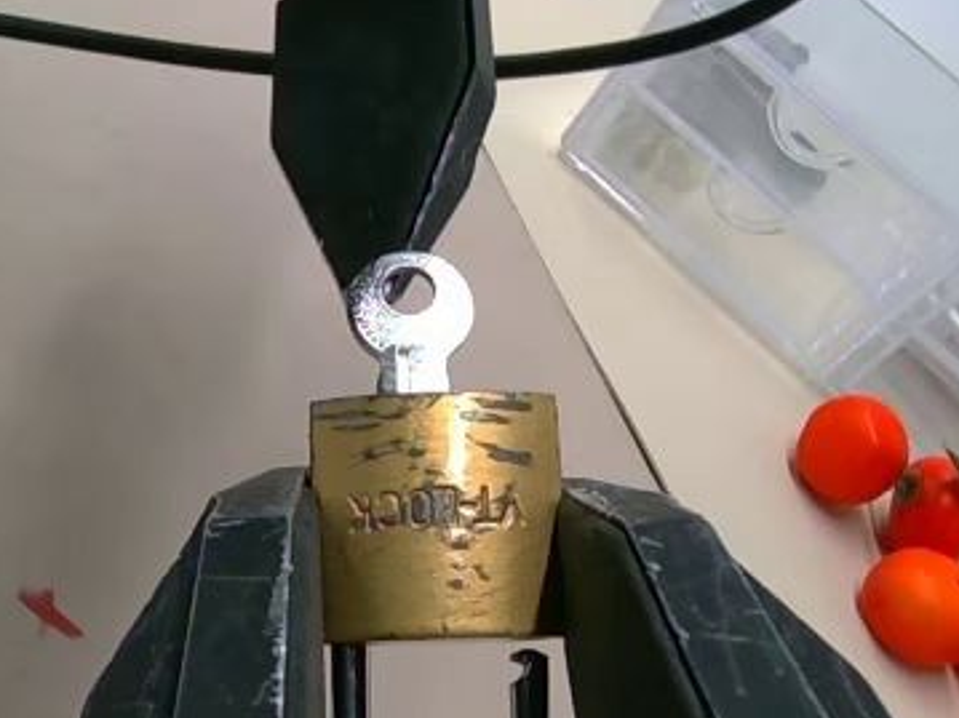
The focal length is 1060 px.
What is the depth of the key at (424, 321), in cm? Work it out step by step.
Physical span ≈ 1.3 cm
Opposite edges: (353, 321), (471, 321)
Span in pixels = 471 − 353 = 118 px
Depth = focal length × physical span / span in pixels = 1060 × 1.3 / 118 = 11.7 cm
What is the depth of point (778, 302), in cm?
44.5
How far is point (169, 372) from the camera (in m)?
0.283
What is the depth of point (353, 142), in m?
0.134
